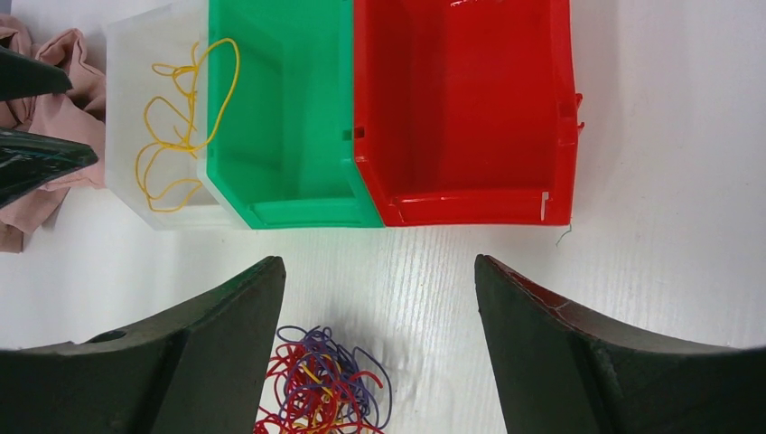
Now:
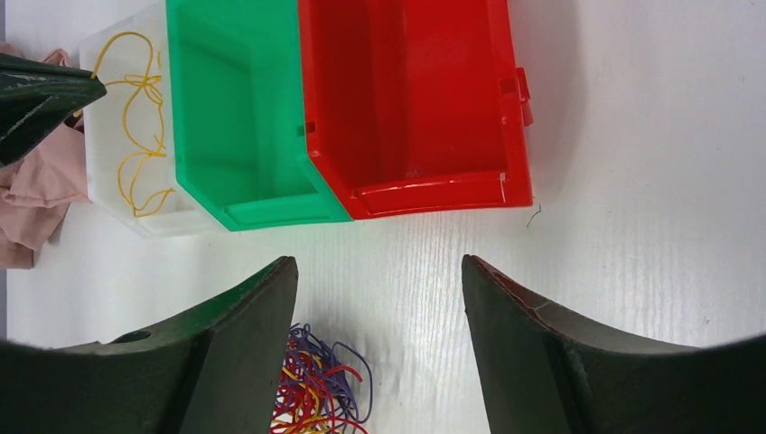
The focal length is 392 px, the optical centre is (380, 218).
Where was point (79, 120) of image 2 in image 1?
[93, 103]
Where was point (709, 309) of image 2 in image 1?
[730, 335]
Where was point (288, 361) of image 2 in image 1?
[308, 364]
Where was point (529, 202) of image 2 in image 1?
[567, 222]
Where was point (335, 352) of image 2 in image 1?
[355, 357]
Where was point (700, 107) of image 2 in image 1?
[732, 143]
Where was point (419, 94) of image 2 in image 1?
[456, 108]
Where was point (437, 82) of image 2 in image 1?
[475, 98]
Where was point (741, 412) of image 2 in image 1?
on the gripper
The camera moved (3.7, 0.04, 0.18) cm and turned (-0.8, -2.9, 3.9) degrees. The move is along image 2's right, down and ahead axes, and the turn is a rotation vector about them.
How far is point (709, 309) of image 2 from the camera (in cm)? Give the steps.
In image 1: (730, 335)
Lens distortion: small
Corrected for the turn = (730, 335) rotated by (0.8, 2.9, -3.9) degrees = (773, 309)
Disparity in x = 773 - 709 = 64 px
Pixels from centre = 773 - 380 = 393 px
Depth = (focal length · move right - pixels from centre · move ahead) / disparity = (392 · 3.7 - 393 · 0.18) / 64 = (1450.4 - 70.74) / 64 = 1379.66 / 64 = 21.6 cm
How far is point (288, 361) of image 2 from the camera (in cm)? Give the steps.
In image 1: (308, 364)
Lens distortion: small
Corrected for the turn = (308, 364) rotated by (0.8, 2.9, -3.9) degrees = (338, 361)
Disparity in x = 338 - 288 = 50 px
Pixels from centre = 338 - 380 = -42 px
Depth = (focal length · move right - pixels from centre · move ahead) / disparity = (392 · 3.7 - (-42) · 0.18) / 50 = (1450.4 - (-7.56)) / 50 = 1457.96 / 50 = 29.2 cm
